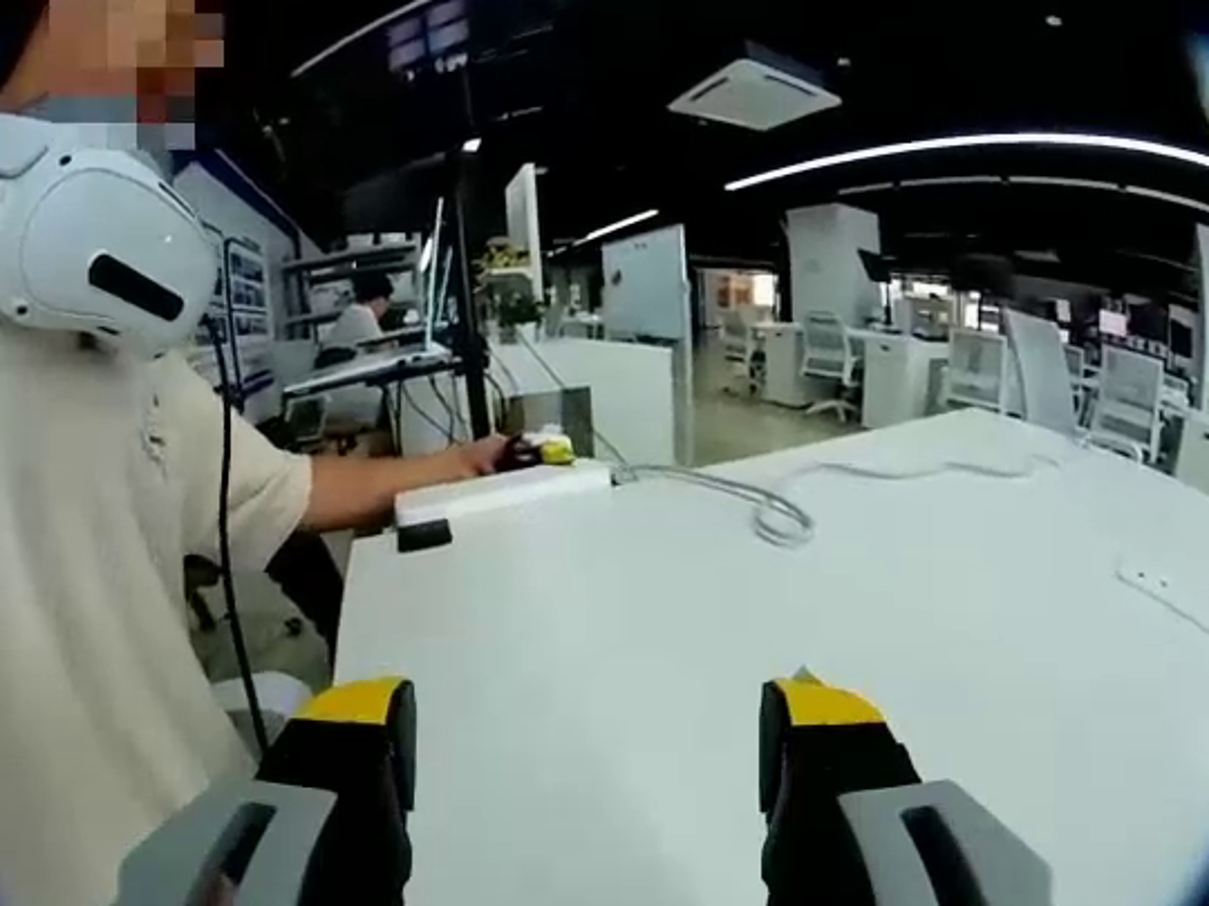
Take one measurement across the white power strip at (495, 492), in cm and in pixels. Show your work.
Real size ≈ 22.5 cm
Endpoints: (397, 512), (610, 470)
Apparent size = sqrt((610 - 397)^2 + (512 - 470)^2) = 217 px
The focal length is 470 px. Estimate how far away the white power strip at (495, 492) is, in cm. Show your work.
Distance = focal length * real size / apparent size = 470 * 22.5 / 217 = 48.7 cm
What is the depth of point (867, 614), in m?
0.256
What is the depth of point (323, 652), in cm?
129.4
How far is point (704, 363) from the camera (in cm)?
542.6
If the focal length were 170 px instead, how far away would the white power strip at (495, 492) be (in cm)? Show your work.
Distance = focal length * real size / apparent size = 170 * 22.5 / 217 = 17.6 cm
